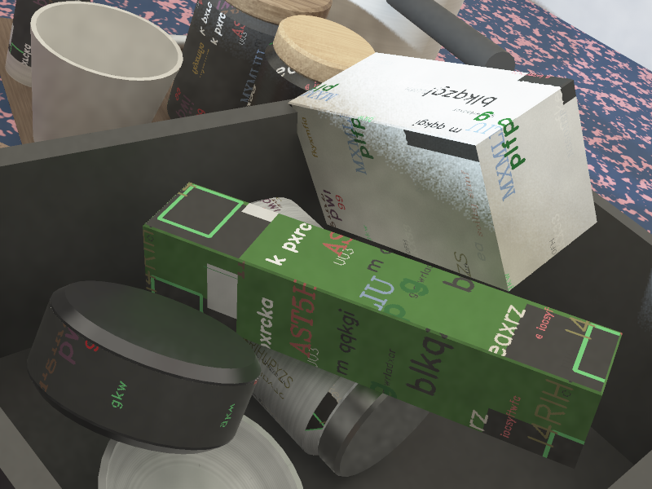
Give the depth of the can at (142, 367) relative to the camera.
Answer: 328 mm
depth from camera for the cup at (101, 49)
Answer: 624 mm
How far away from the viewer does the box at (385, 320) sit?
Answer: 380 mm
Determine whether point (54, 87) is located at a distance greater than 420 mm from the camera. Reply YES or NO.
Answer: YES
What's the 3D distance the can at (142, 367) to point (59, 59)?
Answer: 275 mm
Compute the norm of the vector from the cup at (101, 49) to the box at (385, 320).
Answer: 336 mm
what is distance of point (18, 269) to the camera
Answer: 424 mm
